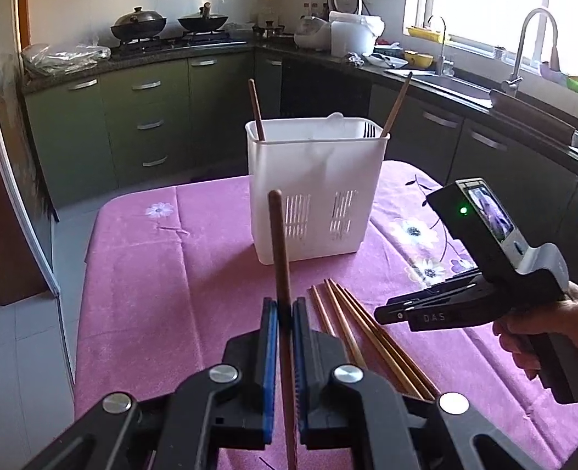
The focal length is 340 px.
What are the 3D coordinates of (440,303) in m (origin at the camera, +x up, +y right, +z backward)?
(-0.055, 0.119, -0.244)

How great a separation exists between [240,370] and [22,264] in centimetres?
142.4

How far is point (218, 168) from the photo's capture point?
203.6 cm

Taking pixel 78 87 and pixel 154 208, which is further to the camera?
pixel 78 87

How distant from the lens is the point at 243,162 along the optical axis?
2.096 m

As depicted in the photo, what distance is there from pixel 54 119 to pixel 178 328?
5.124ft

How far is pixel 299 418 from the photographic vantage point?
2.85 inches

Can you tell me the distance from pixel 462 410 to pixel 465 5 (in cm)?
188.5

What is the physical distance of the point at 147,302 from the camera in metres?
0.342

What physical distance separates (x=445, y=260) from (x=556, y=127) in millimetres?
691

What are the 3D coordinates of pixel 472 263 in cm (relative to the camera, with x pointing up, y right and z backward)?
(-4.1, 25.6, -42.0)

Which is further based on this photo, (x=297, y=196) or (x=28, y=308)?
(x=28, y=308)

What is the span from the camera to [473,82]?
127.2 centimetres

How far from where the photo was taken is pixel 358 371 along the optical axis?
8.2 cm

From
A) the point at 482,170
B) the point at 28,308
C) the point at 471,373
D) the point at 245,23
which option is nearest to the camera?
the point at 471,373

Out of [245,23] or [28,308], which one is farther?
[245,23]

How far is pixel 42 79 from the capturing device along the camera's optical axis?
3.837 feet

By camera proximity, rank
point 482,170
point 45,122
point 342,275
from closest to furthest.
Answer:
point 342,275
point 482,170
point 45,122

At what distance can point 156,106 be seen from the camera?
158.8cm

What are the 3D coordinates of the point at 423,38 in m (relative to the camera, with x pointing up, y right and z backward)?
(0.992, 0.692, -1.412)

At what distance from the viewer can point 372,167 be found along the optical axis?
1.138ft

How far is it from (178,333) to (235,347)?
0.812ft

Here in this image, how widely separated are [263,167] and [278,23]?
214.1 cm
